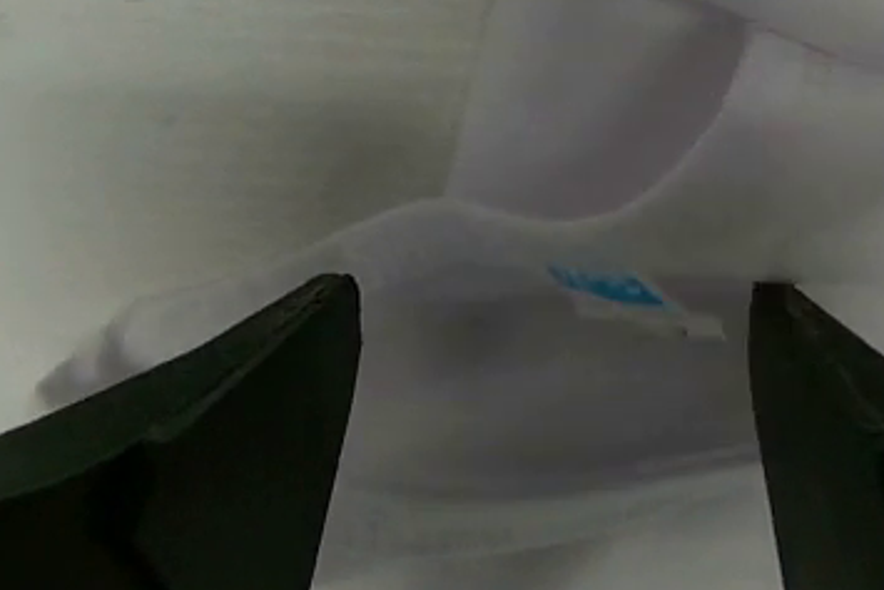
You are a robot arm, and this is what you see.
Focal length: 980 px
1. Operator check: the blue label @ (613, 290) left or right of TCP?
right
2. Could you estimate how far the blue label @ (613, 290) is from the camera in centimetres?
15.7 cm
